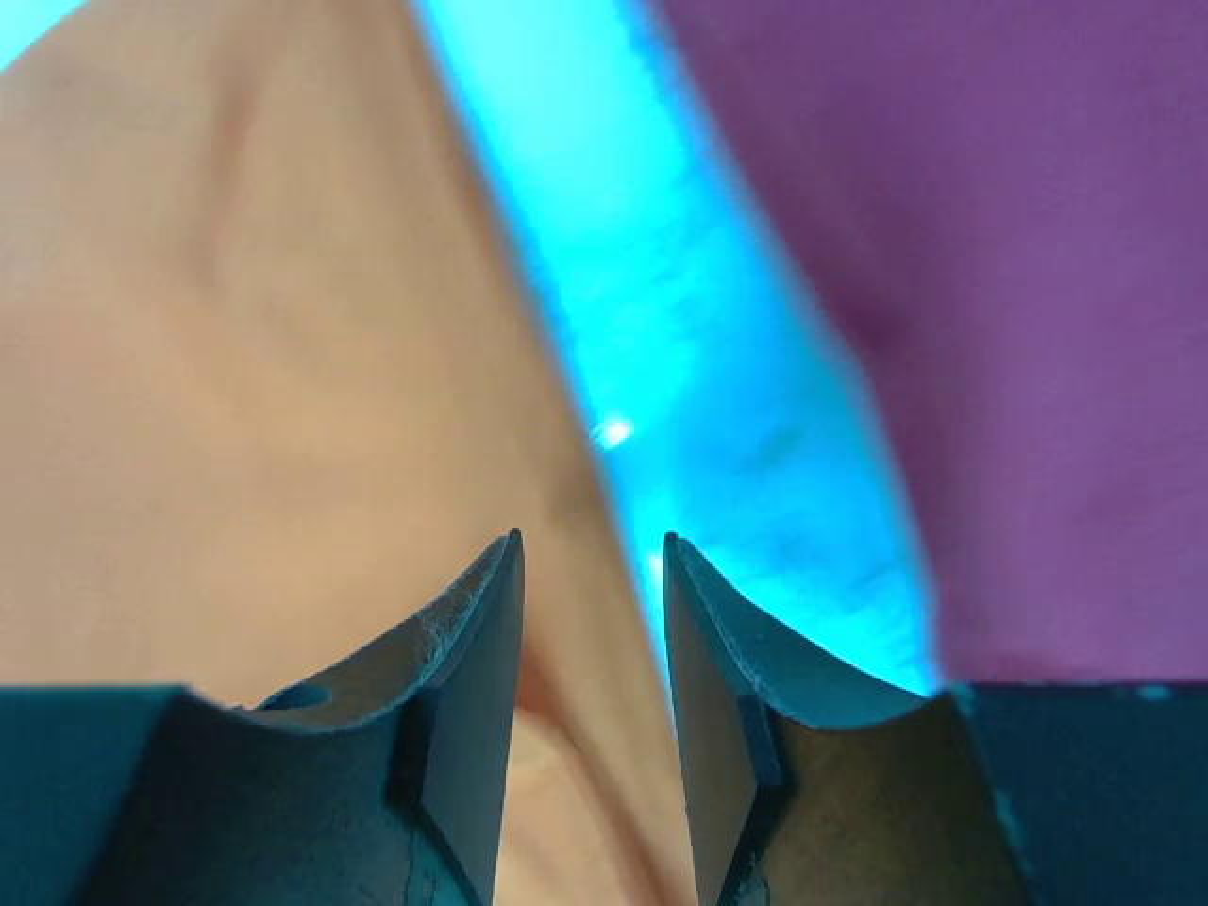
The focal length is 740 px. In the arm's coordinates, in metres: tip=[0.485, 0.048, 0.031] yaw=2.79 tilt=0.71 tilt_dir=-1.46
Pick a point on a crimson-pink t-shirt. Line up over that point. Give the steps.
Crimson-pink t-shirt: at (978, 170)
Where the gripper would land: (617, 531)
Error right in the picture ≈ 0.064 m
Error up in the picture ≈ 0.070 m
Picture right, in the arm's axes = (cos(yaw), sin(yaw)) = (cos(2.79), sin(2.79)) = (-0.939, 0.344)
Picture up, in the arm's axes = (-sin(yaw), cos(yaw)) = (-0.344, -0.939)
Move = error right * picture right + error up * picture up = 0.064 * (-0.939, 0.344) + 0.070 * (-0.344, -0.939) = (-0.084, -0.044) m
Goal = tip + move = (0.485, 0.048) + (-0.084, -0.044) = (0.401, 0.004) m
Length of the move = sqrt((-0.084)^2 + (-0.044)^2) = 0.095 m
Lined up before moving (within 0.02 m)? 0.095 >= 0.02, so no
